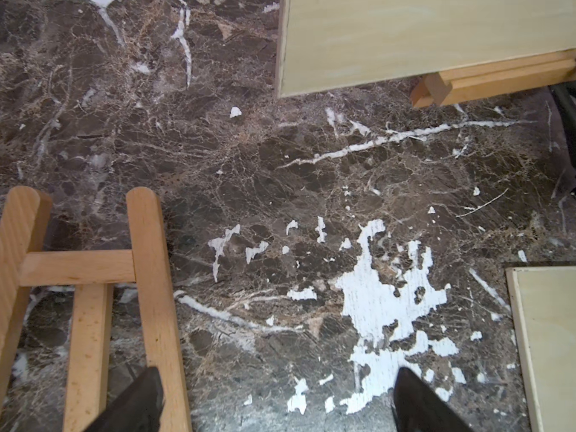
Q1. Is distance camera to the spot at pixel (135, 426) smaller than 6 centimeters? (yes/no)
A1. No.

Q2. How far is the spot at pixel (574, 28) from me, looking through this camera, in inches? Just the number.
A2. 8.9

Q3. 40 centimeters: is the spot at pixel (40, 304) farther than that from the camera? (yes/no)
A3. No.

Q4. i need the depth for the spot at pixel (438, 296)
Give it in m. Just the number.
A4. 0.246

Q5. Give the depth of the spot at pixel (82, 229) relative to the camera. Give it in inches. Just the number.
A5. 7.9

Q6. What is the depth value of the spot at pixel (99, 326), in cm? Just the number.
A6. 17.7

